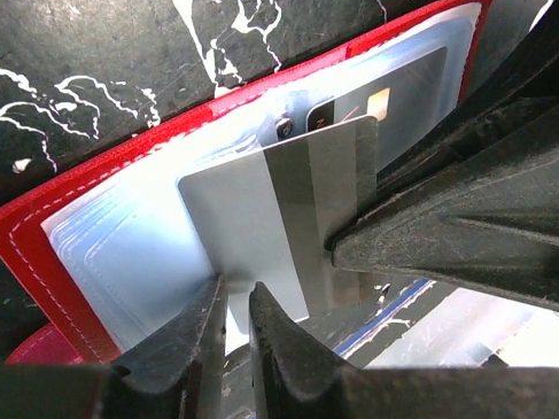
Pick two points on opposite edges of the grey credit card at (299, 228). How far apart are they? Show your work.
True span: about 5.3 cm
Edge pixels: (210, 259), (370, 204)
Span in pixels = sqrt((370 - 210)^2 + (259 - 204)^2) = 169 px
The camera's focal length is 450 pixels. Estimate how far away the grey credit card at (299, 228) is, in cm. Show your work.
Distance from the camera = focal length * true span / span in pixels = 450 * 5.3 / 169 = 14.1 cm
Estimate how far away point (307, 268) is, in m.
0.153
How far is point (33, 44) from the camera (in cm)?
8.2
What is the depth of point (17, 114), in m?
0.087
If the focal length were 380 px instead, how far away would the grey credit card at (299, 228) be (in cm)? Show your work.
Distance from the camera = focal length * true span / span in pixels = 380 * 5.3 / 169 = 11.9 cm
